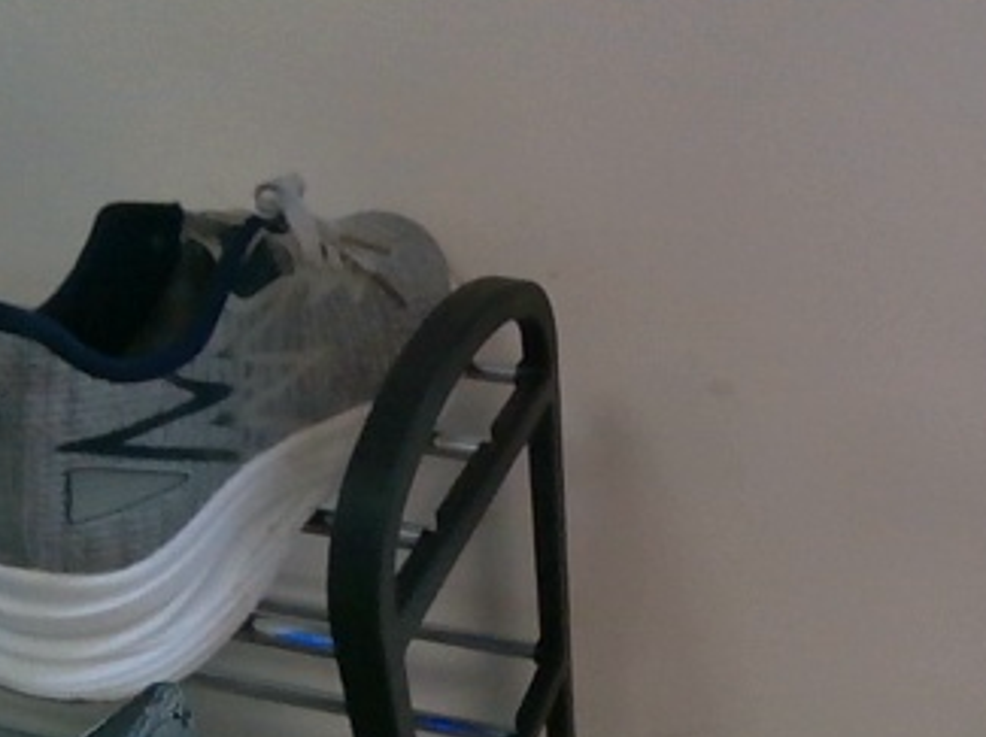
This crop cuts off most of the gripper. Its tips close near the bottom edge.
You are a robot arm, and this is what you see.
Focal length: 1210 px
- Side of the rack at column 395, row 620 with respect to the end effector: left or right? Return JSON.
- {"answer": "left"}
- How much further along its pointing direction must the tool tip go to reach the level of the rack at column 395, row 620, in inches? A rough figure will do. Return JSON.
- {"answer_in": 8}
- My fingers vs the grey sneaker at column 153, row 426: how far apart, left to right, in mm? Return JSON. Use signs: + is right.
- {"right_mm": -143}
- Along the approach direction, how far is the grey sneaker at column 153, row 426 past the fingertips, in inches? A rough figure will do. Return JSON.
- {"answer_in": 10}
